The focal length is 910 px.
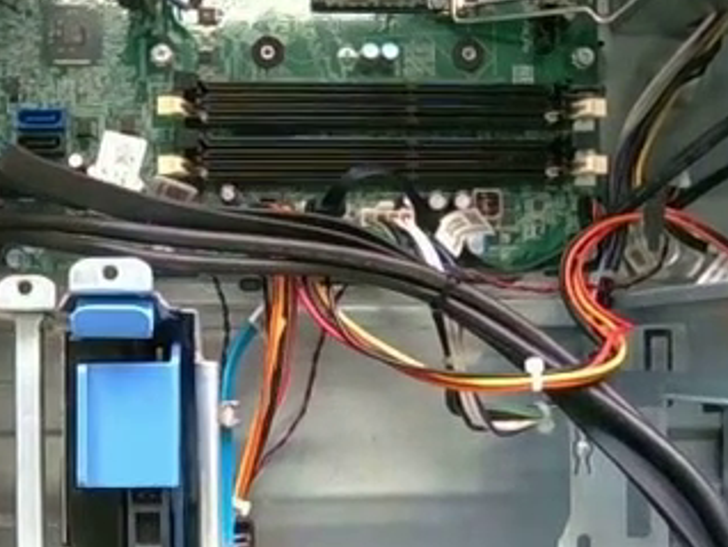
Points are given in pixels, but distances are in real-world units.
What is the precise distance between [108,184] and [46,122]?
0.080 m

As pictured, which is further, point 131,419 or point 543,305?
point 543,305

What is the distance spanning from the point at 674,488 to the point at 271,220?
0.435 feet

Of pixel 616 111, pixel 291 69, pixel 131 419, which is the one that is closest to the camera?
pixel 131 419

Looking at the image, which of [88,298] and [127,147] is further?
[127,147]

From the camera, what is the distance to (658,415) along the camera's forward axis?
12.12 inches

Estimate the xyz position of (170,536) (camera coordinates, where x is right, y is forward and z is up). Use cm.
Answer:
(-4.1, 18.8, -5.7)

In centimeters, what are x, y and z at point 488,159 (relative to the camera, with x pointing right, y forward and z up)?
(4.4, 34.5, 4.1)

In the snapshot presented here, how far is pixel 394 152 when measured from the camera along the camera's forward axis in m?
0.337

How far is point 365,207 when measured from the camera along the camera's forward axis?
323mm

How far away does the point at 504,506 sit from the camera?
14.05 inches

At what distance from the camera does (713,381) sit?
281 mm

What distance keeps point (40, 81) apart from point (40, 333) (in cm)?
16.7

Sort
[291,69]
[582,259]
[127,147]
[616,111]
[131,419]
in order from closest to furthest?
[131,419]
[127,147]
[582,259]
[291,69]
[616,111]

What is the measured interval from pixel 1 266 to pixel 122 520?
0.157m

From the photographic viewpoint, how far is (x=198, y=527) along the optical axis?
0.636 feet

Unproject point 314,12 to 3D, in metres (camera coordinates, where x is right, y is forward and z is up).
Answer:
(-0.019, 0.343, 0.096)

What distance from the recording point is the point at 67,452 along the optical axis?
184 millimetres

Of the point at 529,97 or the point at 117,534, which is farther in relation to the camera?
the point at 529,97

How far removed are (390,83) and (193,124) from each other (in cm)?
7.3

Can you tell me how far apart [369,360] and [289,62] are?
11.6cm

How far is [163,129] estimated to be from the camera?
328 millimetres

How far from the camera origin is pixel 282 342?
27.5cm
